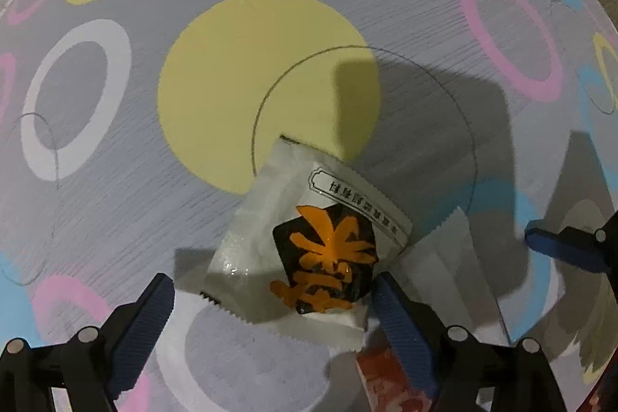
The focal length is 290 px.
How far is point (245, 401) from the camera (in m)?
0.120
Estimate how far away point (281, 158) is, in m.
0.121
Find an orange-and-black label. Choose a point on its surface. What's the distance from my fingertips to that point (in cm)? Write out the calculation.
Where the fingertips would meet: at (271, 274), depth ≈ 13.1 cm
Orange-and-black label: at (298, 254), depth ≈ 10.9 cm
Forward = object depth − fingertip depth = 10.9 − 13.1 = -2.2 cm
Right of the fingertips ≈ 1.0 cm
Down from the fingertips ≈ -1.4 cm
Distance = √(forward² + right² + down²) = √((-2.2)² + 1.0² + (-1.4)²) = 2.8 cm
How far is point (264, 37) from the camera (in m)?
0.129
